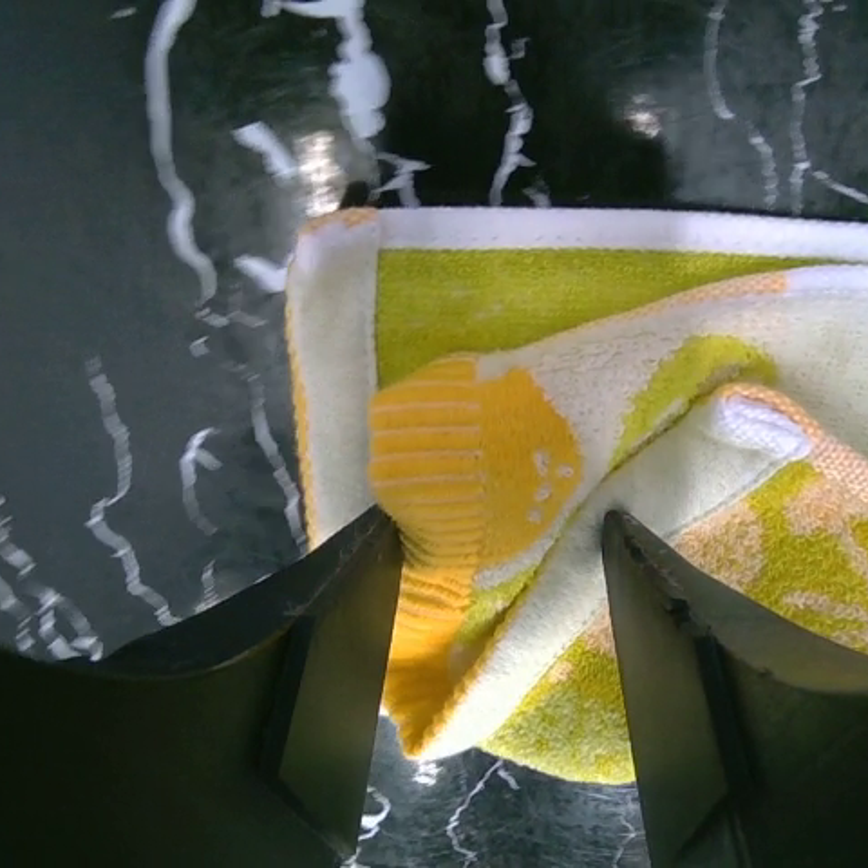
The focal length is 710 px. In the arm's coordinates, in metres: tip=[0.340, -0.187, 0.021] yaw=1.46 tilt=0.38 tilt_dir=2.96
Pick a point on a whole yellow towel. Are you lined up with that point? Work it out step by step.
Whole yellow towel: at (839, 411)
Spot straight below the gripper: (501, 532)
Error right in the picture ≈ 0.065 m
Error up in the picture ≈ 0.029 m
Picture right, in the arm's axes = (cos(yaw), sin(yaw)) = (cos(1.46), sin(1.46)) = (0.111, 0.994)
Picture up, in the arm's axes = (-sin(yaw), cos(yaw)) = (-0.994, 0.111)
Move = error right * picture right + error up * picture up = 0.065 * (0.111, 0.994) + 0.029 * (-0.994, 0.111) = (-0.022, 0.068) m
Target = tip + move = (0.340, -0.187) + (-0.022, 0.068) = (0.318, -0.119) m
Distance to move = sqrt((-0.022)^2 + 0.068^2) = 0.071 m
Lined up (within 0.02 m)? 0.071 >= 0.02, so no
